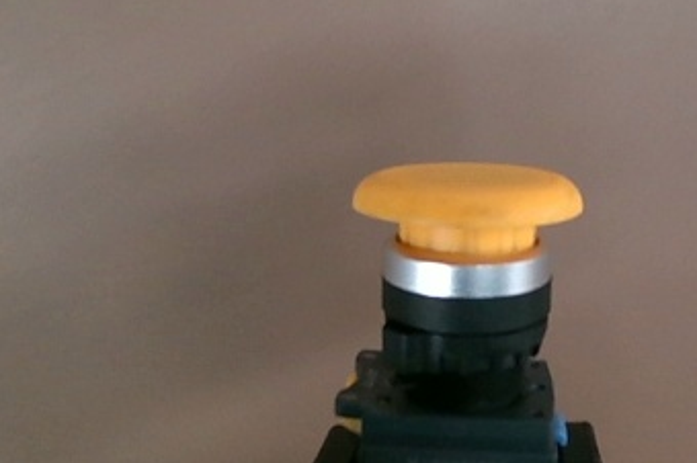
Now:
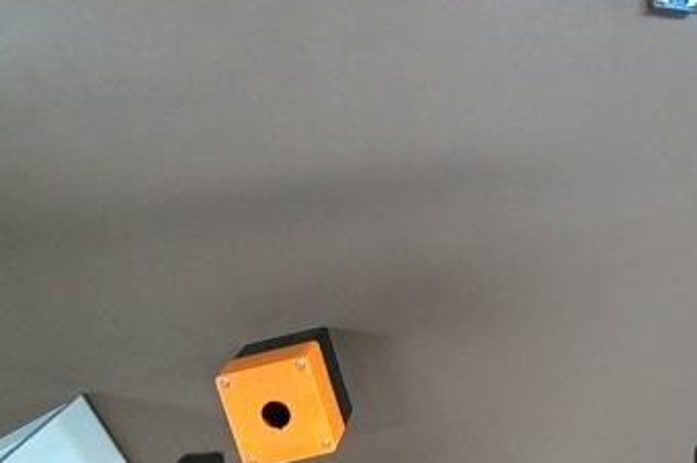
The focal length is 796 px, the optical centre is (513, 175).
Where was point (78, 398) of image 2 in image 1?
out of view
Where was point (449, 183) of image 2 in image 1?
out of view
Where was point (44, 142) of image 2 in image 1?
[124, 376]
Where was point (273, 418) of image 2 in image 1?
out of view
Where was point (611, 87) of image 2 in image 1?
out of view
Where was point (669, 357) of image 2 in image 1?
out of view
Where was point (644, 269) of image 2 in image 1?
out of view
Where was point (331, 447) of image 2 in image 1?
out of view
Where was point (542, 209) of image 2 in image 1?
out of view
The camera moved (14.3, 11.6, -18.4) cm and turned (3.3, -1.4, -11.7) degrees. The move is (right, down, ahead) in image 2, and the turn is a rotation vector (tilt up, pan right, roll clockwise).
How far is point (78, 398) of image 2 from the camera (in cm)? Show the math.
In image 1: out of view, so can't triangulate
Depth by eye ~ 63.6 cm
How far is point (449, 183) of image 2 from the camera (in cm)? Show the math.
In image 1: out of view, so can't triangulate
Depth by eye ~ 61.3 cm
